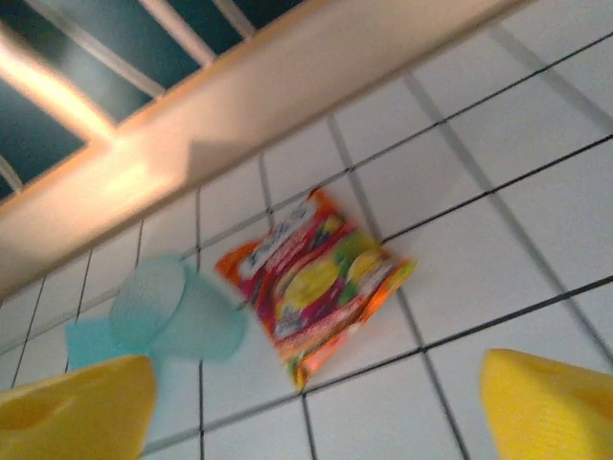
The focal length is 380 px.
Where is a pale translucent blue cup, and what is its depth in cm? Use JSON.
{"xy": [167, 311], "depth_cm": 27.2}
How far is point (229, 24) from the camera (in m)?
0.400
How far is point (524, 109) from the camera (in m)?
0.336
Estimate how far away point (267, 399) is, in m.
0.308
